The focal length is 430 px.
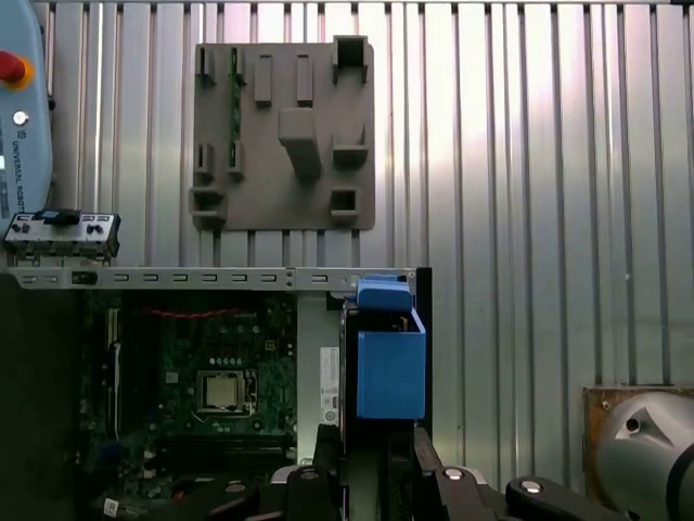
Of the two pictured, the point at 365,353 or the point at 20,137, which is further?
the point at 20,137

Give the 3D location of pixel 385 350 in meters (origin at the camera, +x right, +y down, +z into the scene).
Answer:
(0.011, 0.024, 0.122)

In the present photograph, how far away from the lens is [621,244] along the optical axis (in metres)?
0.497

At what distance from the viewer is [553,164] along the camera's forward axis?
501 mm

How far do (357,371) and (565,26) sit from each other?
1.831 ft

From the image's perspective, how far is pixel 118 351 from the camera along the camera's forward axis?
0.398 m

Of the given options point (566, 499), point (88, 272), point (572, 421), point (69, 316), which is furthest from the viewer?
point (572, 421)

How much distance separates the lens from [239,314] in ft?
1.532

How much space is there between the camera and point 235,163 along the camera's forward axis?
0.466 meters

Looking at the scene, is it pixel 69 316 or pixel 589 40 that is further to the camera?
pixel 589 40

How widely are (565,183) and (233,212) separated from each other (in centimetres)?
38.6

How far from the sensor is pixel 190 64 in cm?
49.9

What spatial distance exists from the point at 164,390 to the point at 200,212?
0.648 feet

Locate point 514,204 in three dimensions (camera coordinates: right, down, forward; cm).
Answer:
(19.5, -7.1, 49.8)

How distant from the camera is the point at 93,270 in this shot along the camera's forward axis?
1.038 feet

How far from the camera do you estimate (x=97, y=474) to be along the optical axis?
0.453 meters

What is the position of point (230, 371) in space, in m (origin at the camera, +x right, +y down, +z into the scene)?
(-0.126, 0.114, 0.461)

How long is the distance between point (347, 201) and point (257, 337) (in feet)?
0.580

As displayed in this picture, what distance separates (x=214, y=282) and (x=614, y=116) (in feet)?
1.621

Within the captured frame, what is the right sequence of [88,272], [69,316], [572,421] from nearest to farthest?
[88,272]
[69,316]
[572,421]

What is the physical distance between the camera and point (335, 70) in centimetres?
48.4

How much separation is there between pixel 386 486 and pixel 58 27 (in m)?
0.618

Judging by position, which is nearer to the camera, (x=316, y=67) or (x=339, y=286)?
(x=339, y=286)
